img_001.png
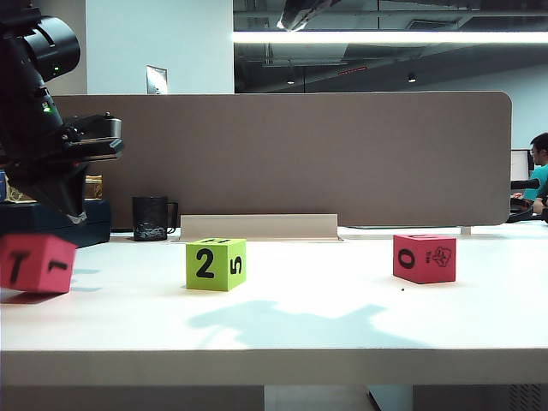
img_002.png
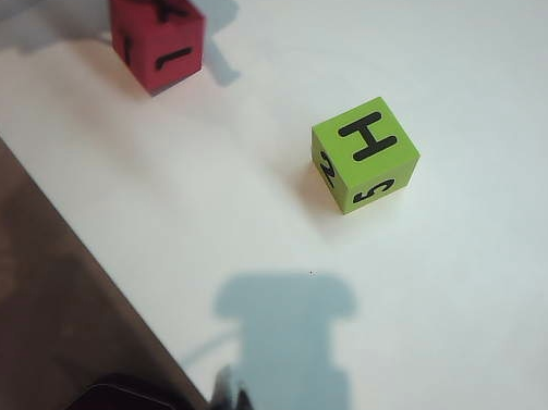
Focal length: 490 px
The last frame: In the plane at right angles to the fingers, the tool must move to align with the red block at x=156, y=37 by 8.4 cm to the left and 0.2 cm up.
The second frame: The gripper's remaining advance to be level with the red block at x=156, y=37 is 29.7 cm.
